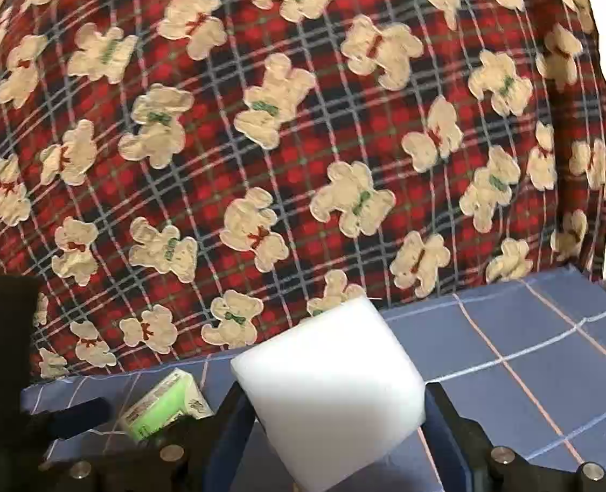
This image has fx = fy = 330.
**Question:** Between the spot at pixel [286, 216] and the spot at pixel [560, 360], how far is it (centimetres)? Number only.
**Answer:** 27.3

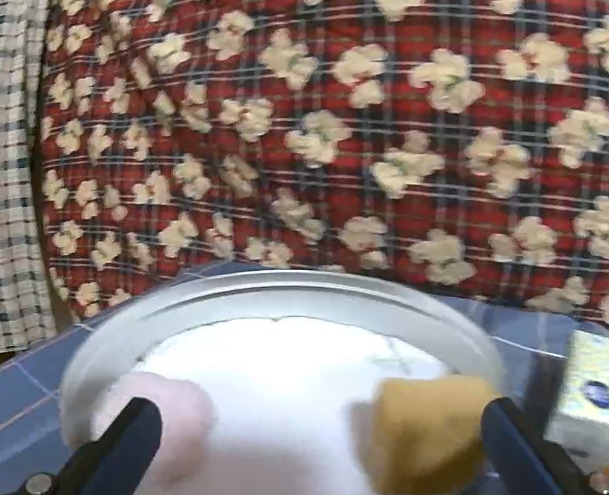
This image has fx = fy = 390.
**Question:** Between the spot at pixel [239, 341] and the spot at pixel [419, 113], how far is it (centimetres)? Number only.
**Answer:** 29.8

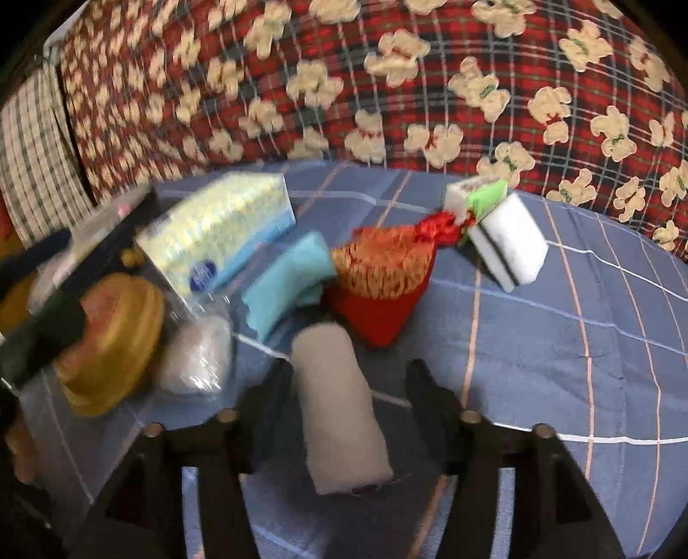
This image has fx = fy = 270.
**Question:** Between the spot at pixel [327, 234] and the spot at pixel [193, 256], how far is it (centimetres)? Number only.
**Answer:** 11.6

